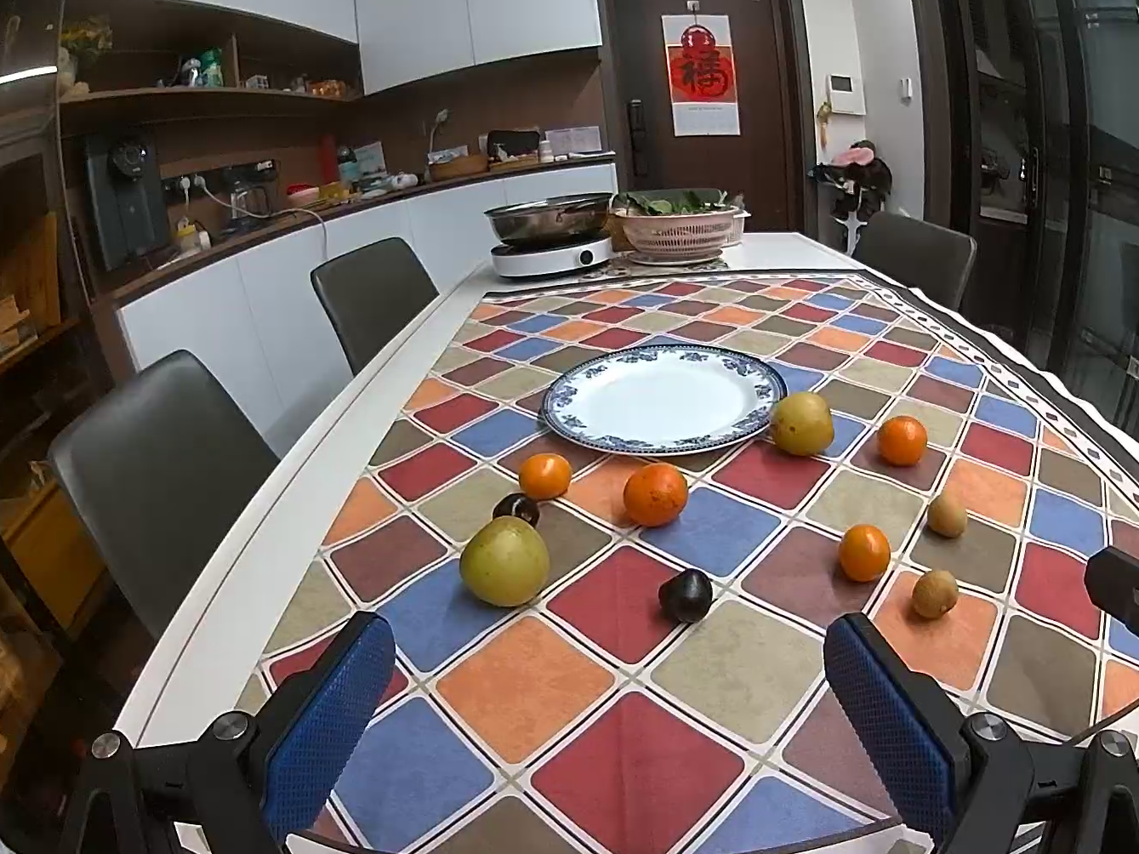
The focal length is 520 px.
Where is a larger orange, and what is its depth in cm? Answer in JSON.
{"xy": [655, 491], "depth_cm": 31.3}
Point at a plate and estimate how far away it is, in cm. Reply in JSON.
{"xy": [664, 399], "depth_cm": 47.3}
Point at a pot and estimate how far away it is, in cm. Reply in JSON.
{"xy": [574, 218], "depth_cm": 89.5}
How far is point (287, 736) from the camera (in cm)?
6.2
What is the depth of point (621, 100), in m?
2.059
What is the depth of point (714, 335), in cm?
61.4
